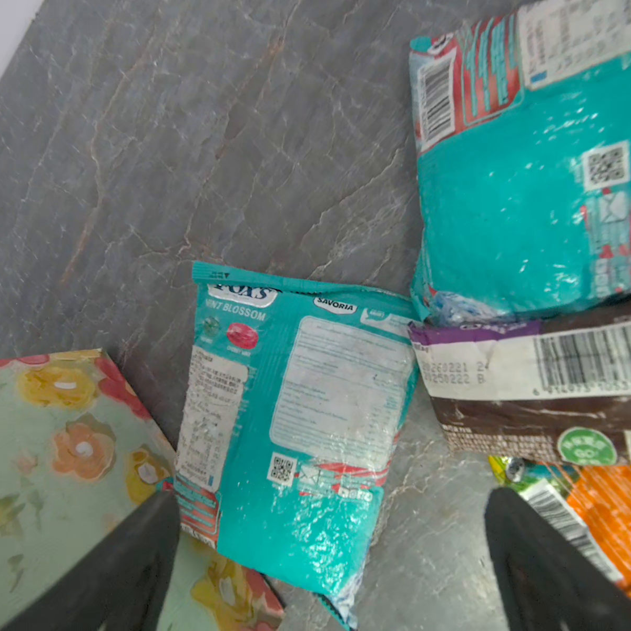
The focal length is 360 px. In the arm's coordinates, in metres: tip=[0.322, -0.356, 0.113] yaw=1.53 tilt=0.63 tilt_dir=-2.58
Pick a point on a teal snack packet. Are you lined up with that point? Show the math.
Teal snack packet: at (303, 366)
Where the gripper would land, going straight down: (384, 436)
Error right in the image ≈ -0.036 m
Error up in the image ≈ 0.030 m
Image right, in the arm's axes = (cos(yaw), sin(yaw)) = (cos(1.53), sin(1.53)) = (0.041, 0.999)
Image up, in the arm's axes = (-sin(yaw), cos(yaw)) = (-0.999, 0.041)
Move = error right × image right + error up × image up = -0.036 × (0.041, 0.999) + 0.030 × (-0.999, 0.041) = (-0.031, -0.035) m
New position = tip + move = (0.322, -0.356) + (-0.031, -0.035) = (0.291, -0.391) m
Distance to move = √((-0.031)² + (-0.035)²) = 0.047 m
Lined up (within 0.02 m)? 0.047 ≥ 0.02, so no
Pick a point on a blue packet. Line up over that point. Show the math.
Blue packet: at (618, 128)
Where the gripper would land, going straight down: (384, 436)
Error right in the image ≈ 0.082 m
Error up in the image ≈ 0.105 m
Image right, in the arm's axes = (cos(yaw), sin(yaw)) = (cos(1.53), sin(1.53)) = (0.041, 0.999)
Image up, in the arm's axes = (-sin(yaw), cos(yaw)) = (-0.999, 0.041)
Move = error right × image right + error up × image up = 0.082 × (0.041, 0.999) + 0.105 × (-0.999, 0.041) = (-0.102, 0.086) m
New position = tip + move = (0.322, -0.356) + (-0.102, 0.086) = (0.220, -0.270) m
Distance to move = √((-0.102)² + 0.086²) = 0.133 m
Already lined up (within 0.02 m)? 0.133 ≥ 0.02, so no
